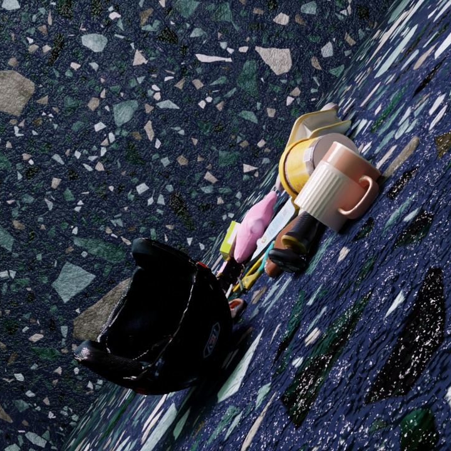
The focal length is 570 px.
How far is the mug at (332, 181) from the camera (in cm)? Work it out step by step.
Endpoints: (361, 156), (318, 221)
True size ~ 11.1 cm
Size in the image = sqrt((361 - 318)**2 + (221 - 156)**2) = 78 px
Depth = focal length * true size / size in the image = 570 * 11.1 / 78 = 81.1 cm
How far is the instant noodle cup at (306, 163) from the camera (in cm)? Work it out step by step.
Endpoints: (280, 182), (347, 136)
True size ~ 14.1 cm
Size in the image = sqrt((347 - 280)**2 + (182 - 136)**2) = 81 px
Depth = focal length * true size / size in the image = 570 * 14.1 / 81 = 99.2 cm
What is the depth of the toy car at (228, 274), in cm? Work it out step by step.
Endpoints: (242, 264), (223, 291)
True size ~ 8.1 cm
Size in the image = sqrt((242 - 223)**2 + (291 - 264)**2) = 33 px
Depth = focal length * true size / size in the image = 570 * 8.1 / 33 = 139.9 cm
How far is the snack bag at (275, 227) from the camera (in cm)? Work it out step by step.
Endpoints: (294, 203), (248, 264)
True size ~ 17.0 cm
Size in the image = sqrt((294 - 248)**2 + (264 - 203)**2) = 76 px
Depth = focal length * true size / size in the image = 570 * 17.0 / 76 = 127.5 cm
